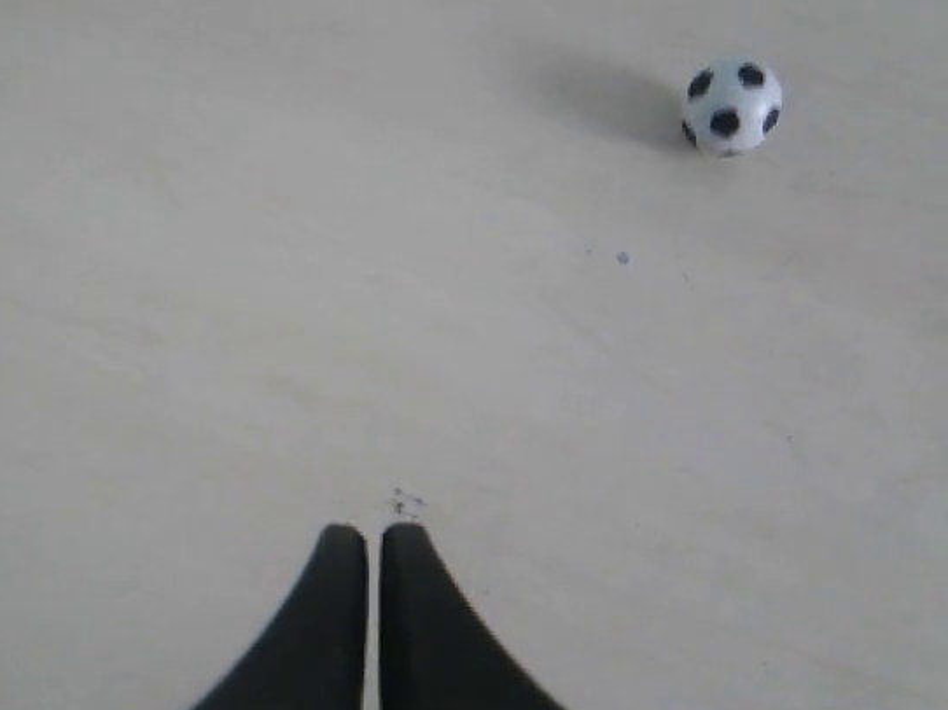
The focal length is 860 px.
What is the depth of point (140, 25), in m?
0.391
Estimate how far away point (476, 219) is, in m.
0.344
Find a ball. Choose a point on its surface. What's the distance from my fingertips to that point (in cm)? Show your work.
Where the fingertips would meet: at (381, 586), depth ≈ 12.0 cm
Ball: at (733, 105), depth ≈ 32.7 cm
Ahead = object depth - fingertip depth = 32.7 - 12.0 = 20.7 cm
Right of the fingertips ≈ 13.2 cm
Down from the fingertips ≈ -12.7 cm
Distance = √(ahead² + right² + down²) = √(20.7² + 13.2² + (-12.7)²) = 27.6 cm
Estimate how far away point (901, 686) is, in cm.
26.7
